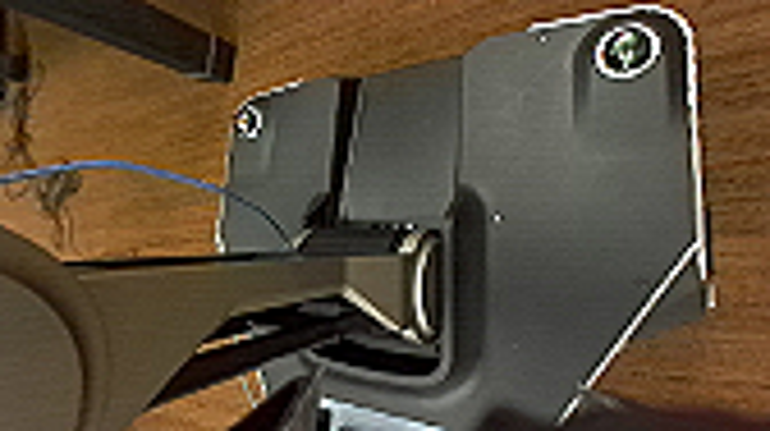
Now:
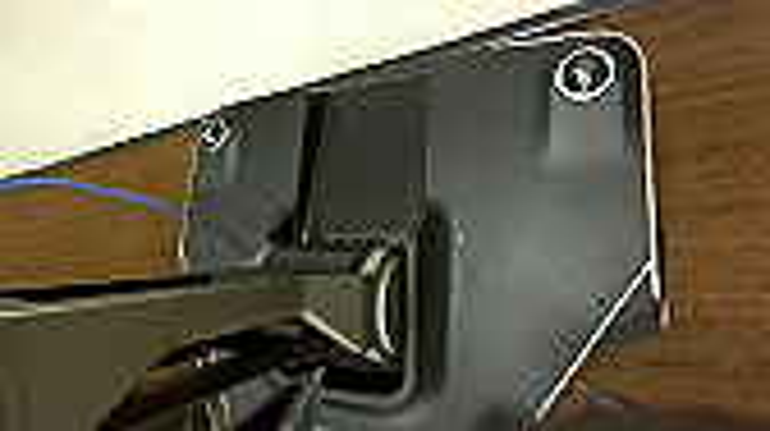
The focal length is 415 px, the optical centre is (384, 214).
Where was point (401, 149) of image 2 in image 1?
[434, 133]
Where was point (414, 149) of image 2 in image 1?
[448, 132]
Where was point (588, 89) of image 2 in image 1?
[630, 66]
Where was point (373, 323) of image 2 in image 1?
[410, 303]
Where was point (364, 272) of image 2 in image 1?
[401, 253]
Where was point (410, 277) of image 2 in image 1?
[446, 259]
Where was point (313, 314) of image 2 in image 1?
[354, 291]
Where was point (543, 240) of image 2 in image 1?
[582, 222]
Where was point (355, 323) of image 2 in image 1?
[393, 301]
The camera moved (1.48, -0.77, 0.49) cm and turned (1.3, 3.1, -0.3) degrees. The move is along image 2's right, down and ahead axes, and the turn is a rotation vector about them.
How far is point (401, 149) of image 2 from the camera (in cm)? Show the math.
Match in image 1: (434, 133)
Lens distortion: small
Without the rotation = (434, 133) rotated by (-1.3, -3.1, 0.3) degrees = (412, 143)
Disparity in x = 412 - 401 = 11 px
Pixels from centre = 412 - 384 = 28 px
Depth = (focal length * move right - pixels from centre * move ahead) / disparity = (415 * 1.48 - 28 * 0.49) / 11 = (614.2 - 13.72) / 11 = 600.48 / 11 = 54.6 cm
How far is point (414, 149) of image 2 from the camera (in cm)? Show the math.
Match in image 1: (448, 132)
Lens distortion: small
Without the rotation = (448, 132) rotated by (-1.3, -3.1, 0.3) degrees = (425, 143)
Disparity in x = 425 - 414 = 11 px
Pixels from centre = 425 - 384 = 41 px
Depth = (focal length * move right - pixels from centre * move ahead) / disparity = (415 * 1.48 - 41 * 0.49) / 11 = (614.2 - 20.09) / 11 = 594.11 / 11 = 54.0 cm
